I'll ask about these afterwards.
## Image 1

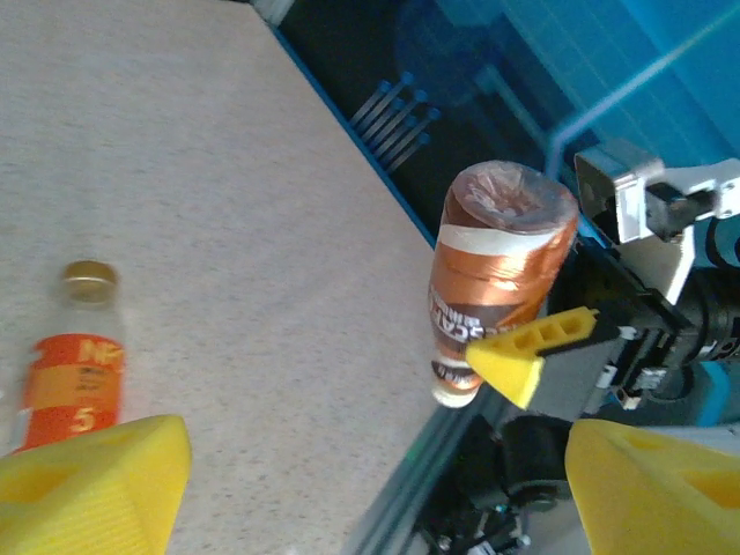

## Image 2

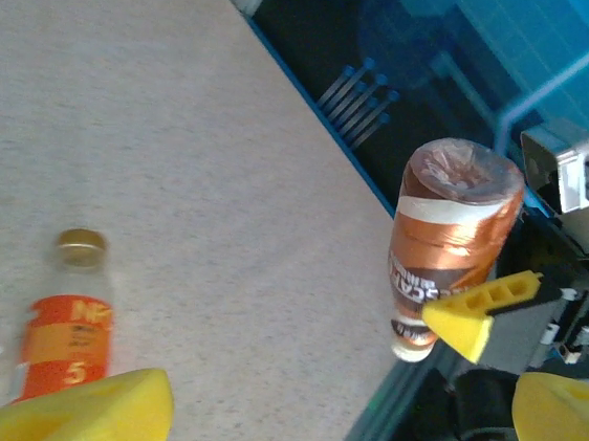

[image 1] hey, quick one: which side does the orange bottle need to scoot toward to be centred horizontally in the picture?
right
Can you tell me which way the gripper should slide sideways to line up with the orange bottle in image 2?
left
